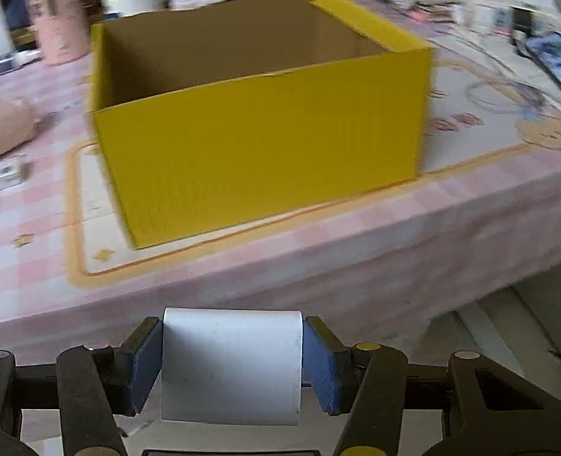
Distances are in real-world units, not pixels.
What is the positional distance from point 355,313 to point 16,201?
0.33m

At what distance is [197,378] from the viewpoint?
13.2cm

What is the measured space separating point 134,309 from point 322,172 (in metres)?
0.17

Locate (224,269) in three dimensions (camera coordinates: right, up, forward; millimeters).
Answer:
(-39, -29, 315)

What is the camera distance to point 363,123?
1.038 feet

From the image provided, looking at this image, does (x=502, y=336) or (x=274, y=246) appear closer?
(x=274, y=246)

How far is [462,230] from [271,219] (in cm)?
17.3

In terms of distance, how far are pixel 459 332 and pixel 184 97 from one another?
1.07 metres

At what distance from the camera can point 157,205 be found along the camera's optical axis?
0.31m

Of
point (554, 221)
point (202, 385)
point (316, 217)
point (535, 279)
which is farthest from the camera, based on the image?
point (535, 279)

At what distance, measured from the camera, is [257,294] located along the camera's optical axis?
0.34 m

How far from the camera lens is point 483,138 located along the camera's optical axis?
42.4 cm

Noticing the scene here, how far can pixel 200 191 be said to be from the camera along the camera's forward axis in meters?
0.31

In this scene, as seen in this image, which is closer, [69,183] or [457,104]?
[69,183]

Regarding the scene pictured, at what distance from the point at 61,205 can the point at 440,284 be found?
362 millimetres

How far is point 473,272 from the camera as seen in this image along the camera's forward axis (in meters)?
0.43

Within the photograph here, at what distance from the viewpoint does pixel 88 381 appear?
76 mm

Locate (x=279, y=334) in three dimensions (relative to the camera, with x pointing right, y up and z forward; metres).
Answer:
(0.000, -0.033, 0.137)

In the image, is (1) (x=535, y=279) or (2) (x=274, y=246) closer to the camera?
(2) (x=274, y=246)

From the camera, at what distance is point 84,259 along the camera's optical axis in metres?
0.32

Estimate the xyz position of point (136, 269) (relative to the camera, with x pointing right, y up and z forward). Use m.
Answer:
(-0.103, -0.030, 0.315)

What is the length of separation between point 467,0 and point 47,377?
781mm

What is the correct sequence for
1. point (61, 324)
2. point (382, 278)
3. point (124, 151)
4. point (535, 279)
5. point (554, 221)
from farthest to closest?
point (535, 279), point (554, 221), point (382, 278), point (61, 324), point (124, 151)
